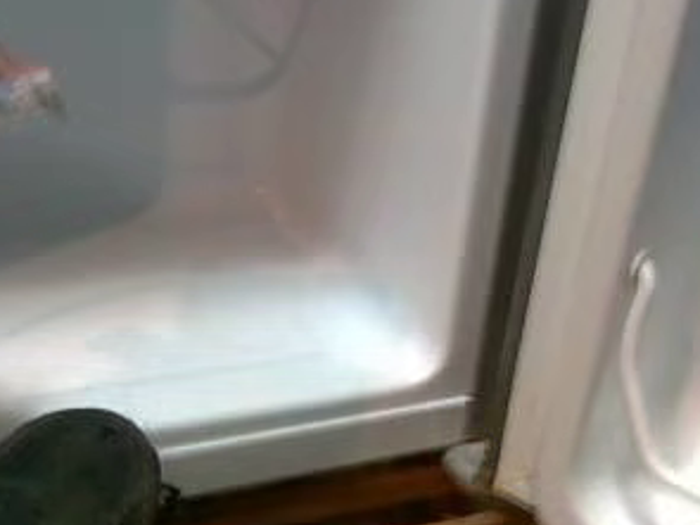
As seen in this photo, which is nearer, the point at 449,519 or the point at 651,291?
the point at 651,291

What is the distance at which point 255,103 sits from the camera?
1.618 ft

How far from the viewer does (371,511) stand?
1.219 feet

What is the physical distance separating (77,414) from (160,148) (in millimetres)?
413

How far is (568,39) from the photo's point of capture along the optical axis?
0.972 feet

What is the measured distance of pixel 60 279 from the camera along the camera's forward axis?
0.437 m

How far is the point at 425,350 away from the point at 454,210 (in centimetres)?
6.2

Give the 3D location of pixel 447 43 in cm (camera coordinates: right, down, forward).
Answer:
(3.5, -7.9, 35.6)

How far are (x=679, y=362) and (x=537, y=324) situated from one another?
73 millimetres

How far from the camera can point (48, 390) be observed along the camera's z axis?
0.362 meters

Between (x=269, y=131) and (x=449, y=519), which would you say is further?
(x=269, y=131)

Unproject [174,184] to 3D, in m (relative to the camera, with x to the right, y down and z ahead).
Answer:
(-0.089, -0.039, 0.498)

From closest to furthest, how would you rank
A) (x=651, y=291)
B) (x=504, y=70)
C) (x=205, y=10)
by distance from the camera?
(x=651, y=291) < (x=504, y=70) < (x=205, y=10)

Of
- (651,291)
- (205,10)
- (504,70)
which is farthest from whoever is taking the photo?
(205,10)

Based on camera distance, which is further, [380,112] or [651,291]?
[380,112]

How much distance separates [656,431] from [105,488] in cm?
20.1

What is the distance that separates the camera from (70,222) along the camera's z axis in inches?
19.03

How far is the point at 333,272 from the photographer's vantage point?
0.454m

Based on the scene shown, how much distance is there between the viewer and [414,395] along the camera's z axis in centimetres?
38.0

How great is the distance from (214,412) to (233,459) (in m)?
0.020

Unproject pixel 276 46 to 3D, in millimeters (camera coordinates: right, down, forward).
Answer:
(-35, -103, 477)

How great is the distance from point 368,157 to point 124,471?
339 mm

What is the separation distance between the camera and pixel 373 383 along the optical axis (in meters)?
0.384
